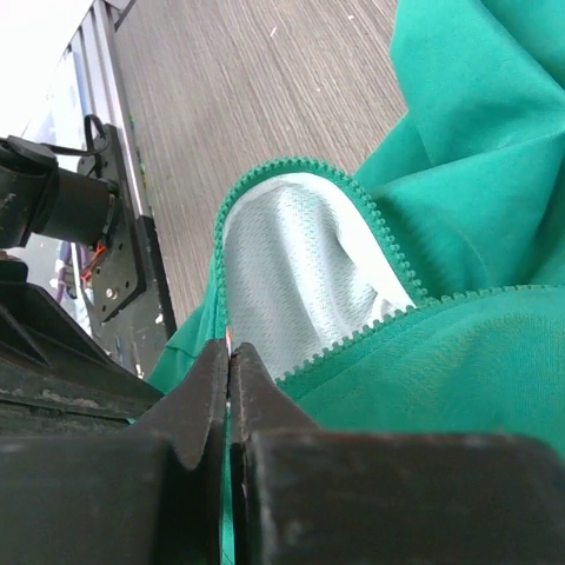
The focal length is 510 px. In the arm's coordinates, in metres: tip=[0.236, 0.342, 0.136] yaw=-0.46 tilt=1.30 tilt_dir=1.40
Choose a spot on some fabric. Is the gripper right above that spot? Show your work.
Fabric: at (551, 179)
Where the gripper would land: (423, 385)
Offset right in the image ~ 0.077 m
Offset up in the image ~ 0.052 m
Image right, in the arm's axes = (cos(yaw), sin(yaw)) = (cos(-0.46), sin(-0.46)) = (0.896, -0.444)
Image up, in the arm's axes = (-sin(yaw), cos(yaw)) = (0.444, 0.896)
Move = offset right * image right + offset up * image up = 0.077 * (0.896, -0.444) + 0.052 * (0.444, 0.896) = (0.092, 0.012) m
New position = tip + move = (0.236, 0.342) + (0.092, 0.012) = (0.328, 0.354) m
Length of the move = sqrt(0.092**2 + 0.012**2) = 0.093 m
Lined up (within 0.02 m)? 0.093 >= 0.02, so no
